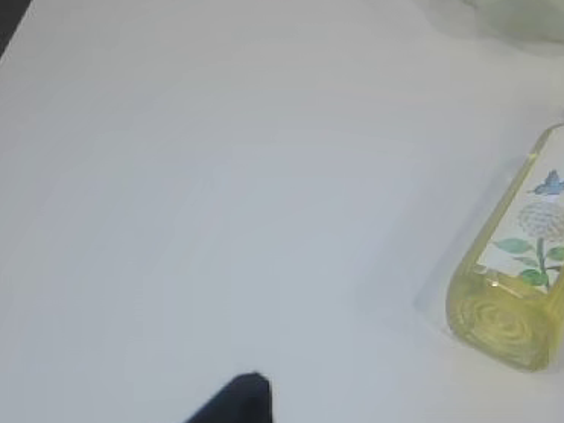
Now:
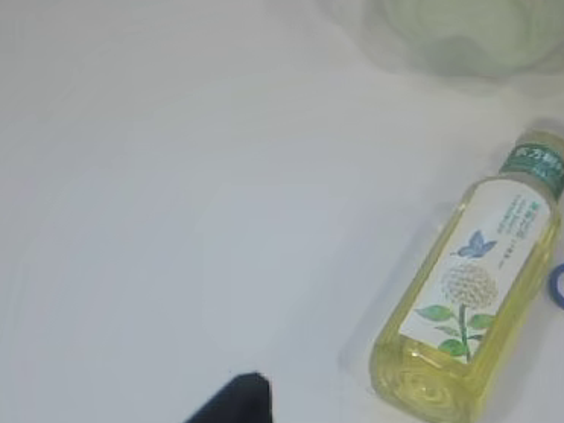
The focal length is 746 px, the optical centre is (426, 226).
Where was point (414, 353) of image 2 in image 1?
[493, 283]
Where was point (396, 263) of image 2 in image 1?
[469, 214]
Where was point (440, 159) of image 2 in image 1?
[510, 117]
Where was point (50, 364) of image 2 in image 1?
[140, 302]
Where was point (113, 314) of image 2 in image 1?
[197, 257]
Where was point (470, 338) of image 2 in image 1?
[549, 268]
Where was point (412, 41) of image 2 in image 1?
[481, 7]
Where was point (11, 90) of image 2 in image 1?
[100, 58]
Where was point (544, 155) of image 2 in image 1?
out of view
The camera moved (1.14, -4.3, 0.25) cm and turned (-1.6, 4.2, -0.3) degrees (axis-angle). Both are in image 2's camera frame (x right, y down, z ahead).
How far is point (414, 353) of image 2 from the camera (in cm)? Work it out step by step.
In image 1: (493, 283)
Lens distortion: small
Without the rotation = (493, 283) rotated by (1.6, -4.2, 0.3) degrees = (438, 262)
Shift in y = 262 − 353 = -91 px
Pixels from centre = 262 − 226 = 36 px
Depth = (focal length × move down − pixels from centre × move ahead) ÷ shift = (746 × (-4.3) − 36 × 0.25) ÷ (-91) = (-3207.8 − 9) ÷ (-91) = -3216.8 ÷ (-91) = 35.3 cm
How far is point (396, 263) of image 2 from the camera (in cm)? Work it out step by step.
In image 1: (469, 214)
Lens distortion: small
Without the rotation = (469, 214) rotated by (1.6, -4.2, 0.3) degrees = (414, 193)
Shift in y = 193 − 263 = -70 px
Pixels from centre = 193 − 226 = -33 px
Depth = (focal length × move down − pixels from centre × move ahead) ÷ shift = (746 × (-4.3) − (-33) × 0.25) ÷ (-70) = (-3207.8 − (-8.25)) ÷ (-70) = -3199.55 ÷ (-70) = 45.7 cm
